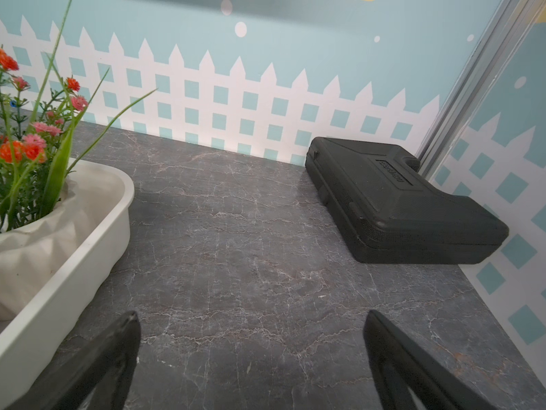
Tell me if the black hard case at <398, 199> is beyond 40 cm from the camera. No.
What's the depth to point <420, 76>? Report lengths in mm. 424 mm.
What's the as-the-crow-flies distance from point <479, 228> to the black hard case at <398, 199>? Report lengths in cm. 9.5 cm.
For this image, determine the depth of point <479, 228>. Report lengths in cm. 29.7 cm.
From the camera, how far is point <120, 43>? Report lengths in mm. 407 mm.
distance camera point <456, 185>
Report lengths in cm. 41.7 cm.
